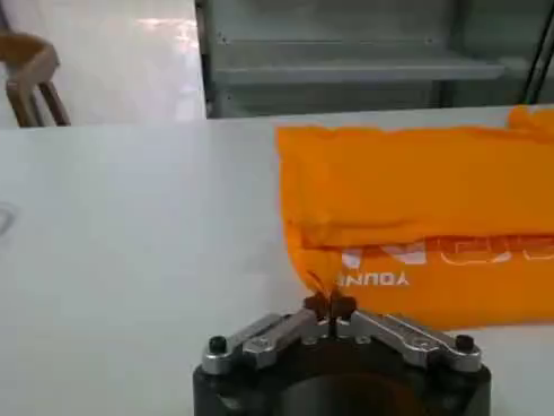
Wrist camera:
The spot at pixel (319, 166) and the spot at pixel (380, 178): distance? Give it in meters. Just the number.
0.059
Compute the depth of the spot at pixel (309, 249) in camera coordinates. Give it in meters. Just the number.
0.255
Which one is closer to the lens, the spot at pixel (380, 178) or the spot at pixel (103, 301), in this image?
spot at pixel (103, 301)
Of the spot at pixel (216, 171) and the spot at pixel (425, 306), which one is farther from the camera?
spot at pixel (216, 171)
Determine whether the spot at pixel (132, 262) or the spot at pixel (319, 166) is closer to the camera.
spot at pixel (132, 262)
